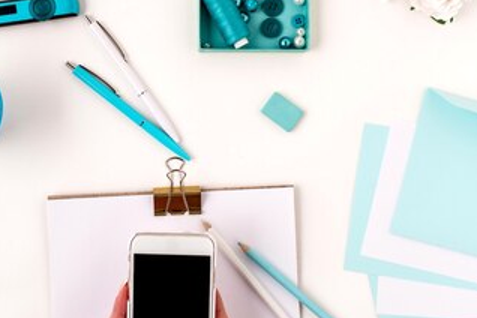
Quick one: depth of the white pencil? 1.2 m
For this image, determine the depth of the blue pen with clip at (125, 108). 1.2 m
What is the depth value of the smartphone? 1.1 m
distance from the blue pen with clip at (125, 108) to the white pencil at (267, 297)? 0.2 m
Depth estimate for the spot at (465, 84), please. 1.2 m
how far between the spot at (276, 291) and the smartphone at (171, 315) 0.1 m
How far do you reckon the spot at (465, 84) is from the spot at (171, 5)? 0.3 m
